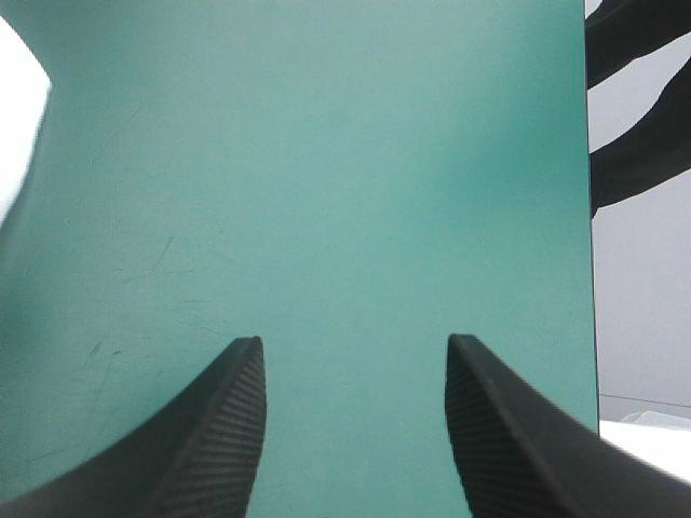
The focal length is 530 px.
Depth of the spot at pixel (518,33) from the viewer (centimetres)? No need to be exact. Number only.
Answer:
55
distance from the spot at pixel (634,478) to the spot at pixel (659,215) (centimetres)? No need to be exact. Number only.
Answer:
151
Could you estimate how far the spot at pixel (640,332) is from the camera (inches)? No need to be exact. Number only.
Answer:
50
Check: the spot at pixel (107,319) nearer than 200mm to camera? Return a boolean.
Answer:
False
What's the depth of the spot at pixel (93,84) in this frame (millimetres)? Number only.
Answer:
400
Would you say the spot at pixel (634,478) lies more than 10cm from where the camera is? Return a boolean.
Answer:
False
